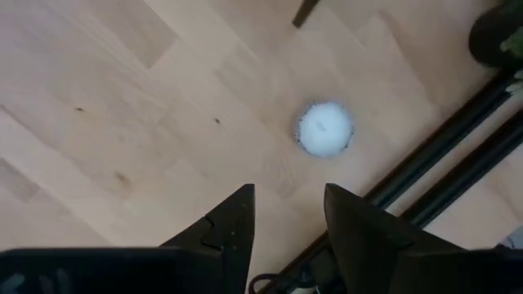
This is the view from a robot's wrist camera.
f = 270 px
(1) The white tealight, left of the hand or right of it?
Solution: To grasp the white tealight, the jaws have to slide right.
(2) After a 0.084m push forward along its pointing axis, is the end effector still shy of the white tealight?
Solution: yes
